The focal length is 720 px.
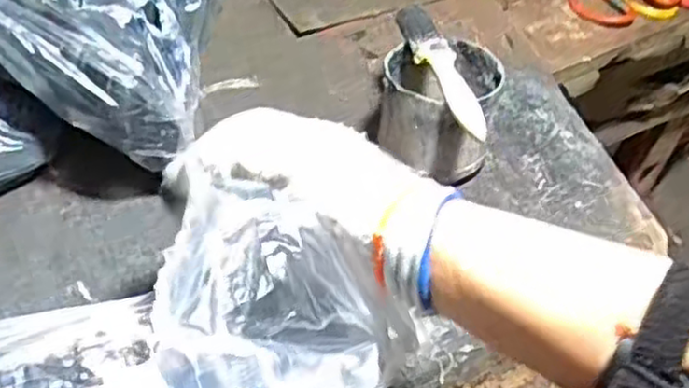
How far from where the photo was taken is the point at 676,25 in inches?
32.99

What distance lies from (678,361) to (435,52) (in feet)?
1.031

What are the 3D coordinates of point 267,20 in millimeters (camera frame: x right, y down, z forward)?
(-78, -177, 728)

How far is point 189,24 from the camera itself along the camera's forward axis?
0.607 metres

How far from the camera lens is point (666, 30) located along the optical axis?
832 mm

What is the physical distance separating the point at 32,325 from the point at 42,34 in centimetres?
20.3

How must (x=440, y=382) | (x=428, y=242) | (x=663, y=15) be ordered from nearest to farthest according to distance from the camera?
(x=428, y=242), (x=440, y=382), (x=663, y=15)

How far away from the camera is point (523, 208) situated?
58.0cm

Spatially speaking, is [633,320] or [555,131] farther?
[555,131]

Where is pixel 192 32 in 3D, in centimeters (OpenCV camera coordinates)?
(-13.0, -13.9, 61.8)

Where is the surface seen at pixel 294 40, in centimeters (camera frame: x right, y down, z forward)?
(-4.9, -15.2, 70.9)

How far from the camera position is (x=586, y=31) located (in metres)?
0.798

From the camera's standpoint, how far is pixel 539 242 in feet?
1.124

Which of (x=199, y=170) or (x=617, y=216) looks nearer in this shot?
(x=199, y=170)

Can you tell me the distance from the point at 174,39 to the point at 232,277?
0.906 feet

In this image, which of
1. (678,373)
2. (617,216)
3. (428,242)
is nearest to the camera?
(678,373)

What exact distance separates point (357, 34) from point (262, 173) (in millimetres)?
377

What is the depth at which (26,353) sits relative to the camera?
36.1cm

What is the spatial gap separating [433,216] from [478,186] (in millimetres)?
249

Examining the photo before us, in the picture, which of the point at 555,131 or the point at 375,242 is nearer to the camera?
the point at 375,242

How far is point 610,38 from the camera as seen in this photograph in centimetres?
79.0

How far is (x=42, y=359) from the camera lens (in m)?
0.352

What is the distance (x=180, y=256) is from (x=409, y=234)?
0.111m
